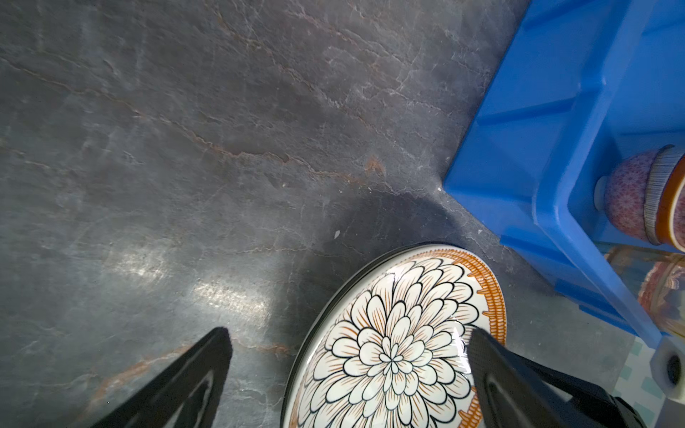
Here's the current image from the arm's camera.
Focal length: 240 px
- Of point (455, 270) and point (112, 173), which lies nearer to the camera?
A: point (112, 173) B: point (455, 270)
- A
- What depth would a depth sensor at the camera report for point (468, 316)?
A: 0.49 m B: 0.23 m C: 1.04 m
- B
- What's the range from the camera to point (319, 164)?
A: 0.44 m B: 0.27 m C: 0.17 m D: 0.69 m
- C
- Is the camera more than 0.09 m away from point (300, 341)?
A: Yes B: No
- A
- Point (159, 247) closer than 0.3 m to the lens?
A: Yes B: No
- A
